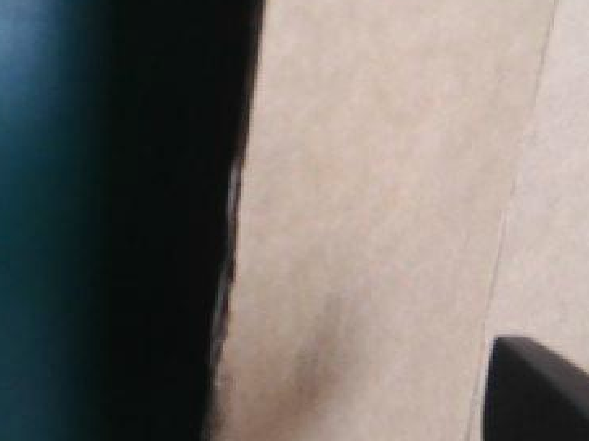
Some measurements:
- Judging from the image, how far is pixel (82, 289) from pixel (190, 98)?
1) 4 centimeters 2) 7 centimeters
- 1
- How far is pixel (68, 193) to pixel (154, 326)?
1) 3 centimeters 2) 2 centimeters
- 1
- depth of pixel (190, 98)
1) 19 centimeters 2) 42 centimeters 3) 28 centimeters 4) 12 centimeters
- 4
